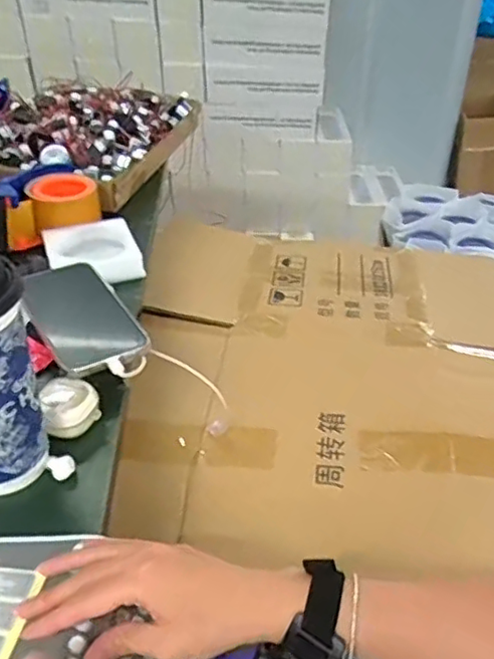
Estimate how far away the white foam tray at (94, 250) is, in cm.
72.5
